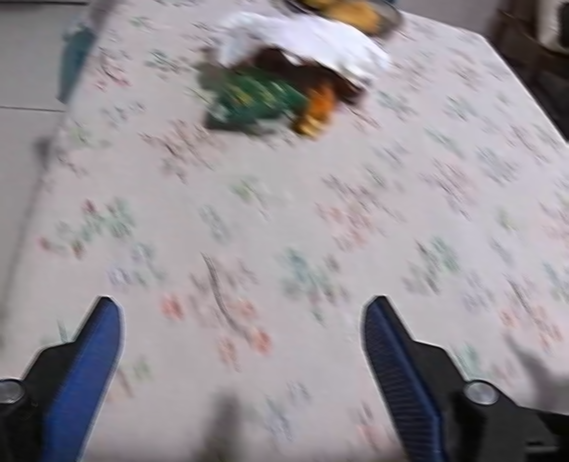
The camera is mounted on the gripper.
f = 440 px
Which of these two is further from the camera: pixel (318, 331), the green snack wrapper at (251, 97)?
the green snack wrapper at (251, 97)
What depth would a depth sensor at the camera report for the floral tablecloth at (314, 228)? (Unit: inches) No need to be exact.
around 10 inches
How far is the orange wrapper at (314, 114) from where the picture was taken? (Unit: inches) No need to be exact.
around 12 inches
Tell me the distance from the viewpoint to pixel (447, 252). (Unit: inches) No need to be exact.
around 11 inches
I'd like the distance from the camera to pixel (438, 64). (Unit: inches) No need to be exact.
around 18 inches
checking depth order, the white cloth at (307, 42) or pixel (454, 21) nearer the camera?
the white cloth at (307, 42)
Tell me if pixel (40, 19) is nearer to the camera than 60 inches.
yes
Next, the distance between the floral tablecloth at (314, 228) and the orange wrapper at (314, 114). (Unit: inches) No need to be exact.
around 4 inches
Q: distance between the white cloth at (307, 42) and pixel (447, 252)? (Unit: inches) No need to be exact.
around 7 inches
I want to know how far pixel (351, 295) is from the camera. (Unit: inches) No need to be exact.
around 9 inches
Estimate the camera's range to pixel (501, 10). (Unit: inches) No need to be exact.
around 50 inches
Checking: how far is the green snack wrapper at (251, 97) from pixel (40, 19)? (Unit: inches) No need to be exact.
around 47 inches
